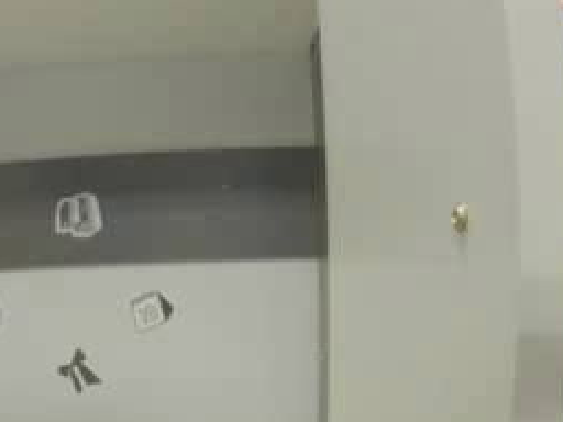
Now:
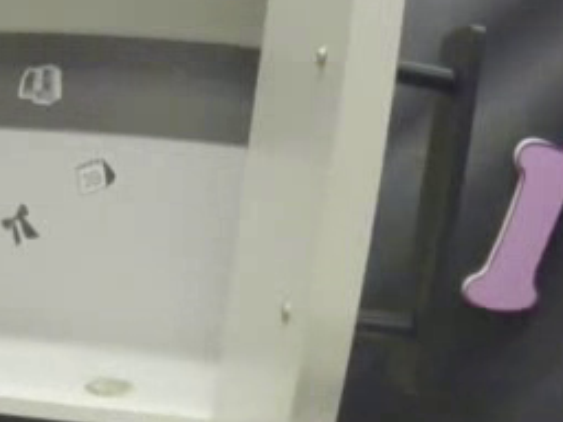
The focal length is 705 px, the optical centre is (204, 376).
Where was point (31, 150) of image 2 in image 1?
[78, 289]
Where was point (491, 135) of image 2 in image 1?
hidden
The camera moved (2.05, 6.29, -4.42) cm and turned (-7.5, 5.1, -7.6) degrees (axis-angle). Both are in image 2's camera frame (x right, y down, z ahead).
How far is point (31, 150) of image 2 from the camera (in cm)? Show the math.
In image 1: (78, 289)
Lens distortion: too large to triangulate
Estimated depth ≈ 68.7 cm
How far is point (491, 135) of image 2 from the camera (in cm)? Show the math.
In image 1: hidden, so can't triangulate
Estimated depth ≈ 91.5 cm
